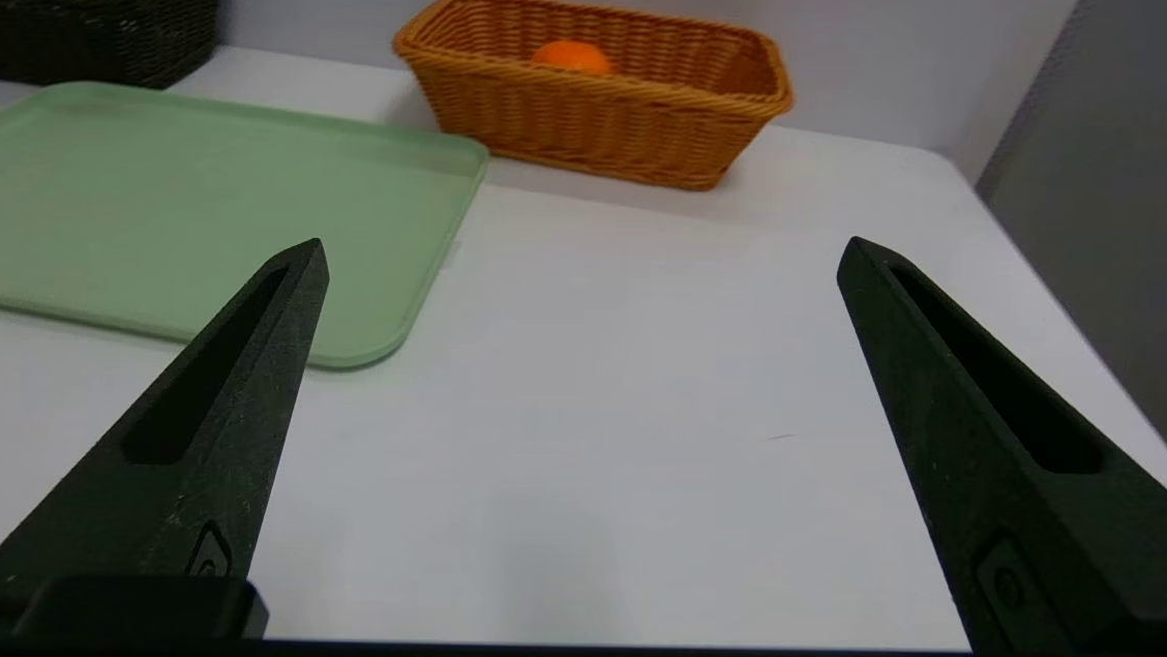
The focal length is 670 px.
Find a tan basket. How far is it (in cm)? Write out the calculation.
Pixel: (657, 122)
Endpoints: (408, 63), (774, 116)
Size in the image = sqrt((774 - 408)**2 + (116 - 63)**2) = 370 px
Real size ~ 25.5 cm
Distance from the camera = focal length * real size / size in the image = 670 * 25.5 / 370 = 46.2 cm
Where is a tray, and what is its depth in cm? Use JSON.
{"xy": [96, 210], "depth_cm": 42.7}
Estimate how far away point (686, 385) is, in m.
0.349
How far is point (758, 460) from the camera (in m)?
0.314
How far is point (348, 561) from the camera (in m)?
0.258
